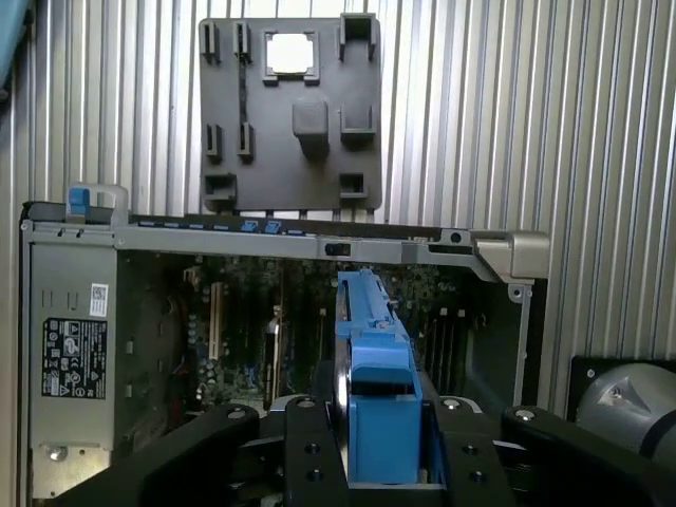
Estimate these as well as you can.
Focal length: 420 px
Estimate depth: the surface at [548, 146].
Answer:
0.493m
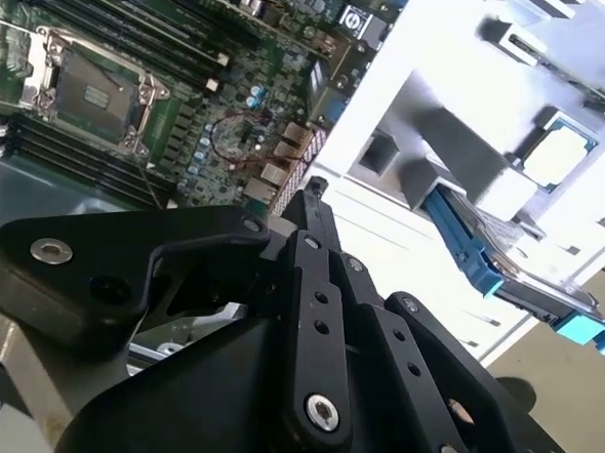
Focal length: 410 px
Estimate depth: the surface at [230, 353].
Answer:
0.075m
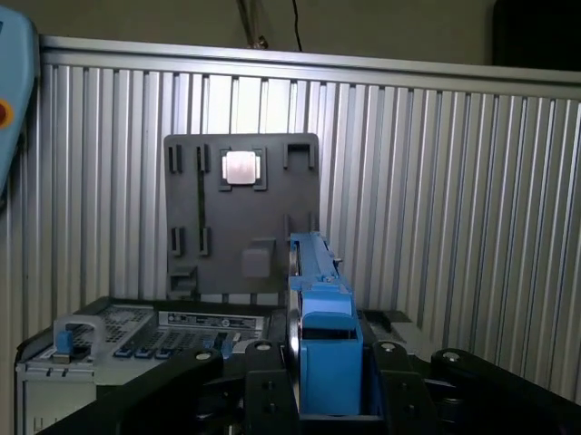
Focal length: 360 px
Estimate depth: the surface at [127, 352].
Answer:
0.357m
